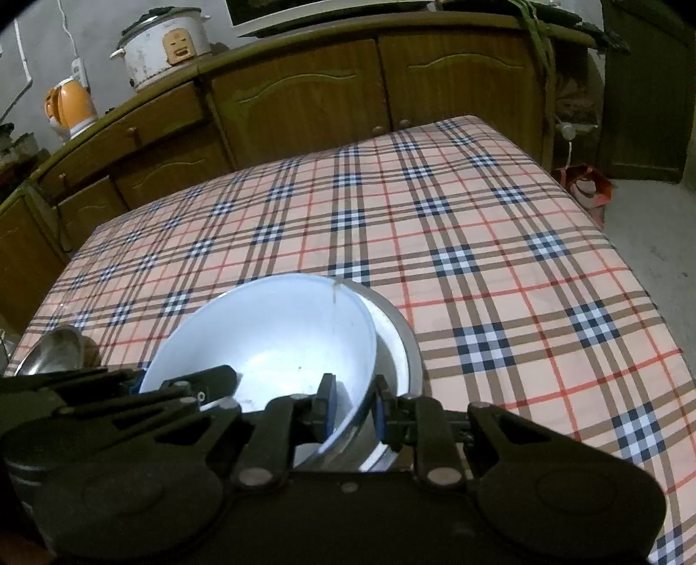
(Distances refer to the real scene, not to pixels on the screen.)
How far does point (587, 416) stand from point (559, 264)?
5.94 inches

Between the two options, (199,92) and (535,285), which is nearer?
(535,285)

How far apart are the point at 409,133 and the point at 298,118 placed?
0.25 metres

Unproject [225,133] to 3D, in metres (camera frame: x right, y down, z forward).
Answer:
(-0.289, -0.404, 0.641)

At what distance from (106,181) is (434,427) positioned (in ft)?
3.37

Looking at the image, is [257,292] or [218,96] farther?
[218,96]

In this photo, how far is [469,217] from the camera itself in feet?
1.09

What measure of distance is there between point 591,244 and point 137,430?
0.38m

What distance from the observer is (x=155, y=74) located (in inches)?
23.90

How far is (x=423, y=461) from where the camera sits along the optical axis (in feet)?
0.20

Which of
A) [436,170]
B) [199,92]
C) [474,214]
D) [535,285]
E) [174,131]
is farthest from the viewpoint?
[174,131]

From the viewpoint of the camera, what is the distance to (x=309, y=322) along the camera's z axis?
0.18 meters

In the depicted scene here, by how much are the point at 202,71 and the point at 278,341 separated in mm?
685

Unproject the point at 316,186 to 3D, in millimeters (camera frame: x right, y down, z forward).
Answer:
(-48, -172, 445)

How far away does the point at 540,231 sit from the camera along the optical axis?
11.49 inches

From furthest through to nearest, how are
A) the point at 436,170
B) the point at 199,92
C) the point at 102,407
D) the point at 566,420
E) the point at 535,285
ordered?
the point at 199,92 > the point at 436,170 > the point at 535,285 > the point at 566,420 > the point at 102,407

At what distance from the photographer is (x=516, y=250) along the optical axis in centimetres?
28.4

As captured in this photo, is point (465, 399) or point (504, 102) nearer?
point (465, 399)

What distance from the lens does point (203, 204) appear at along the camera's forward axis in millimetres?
494

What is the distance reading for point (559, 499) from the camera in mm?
42

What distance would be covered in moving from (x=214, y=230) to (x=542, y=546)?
47.6 centimetres

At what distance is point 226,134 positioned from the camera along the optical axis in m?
0.64

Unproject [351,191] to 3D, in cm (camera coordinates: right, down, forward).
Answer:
(0.3, -15.6, 42.2)
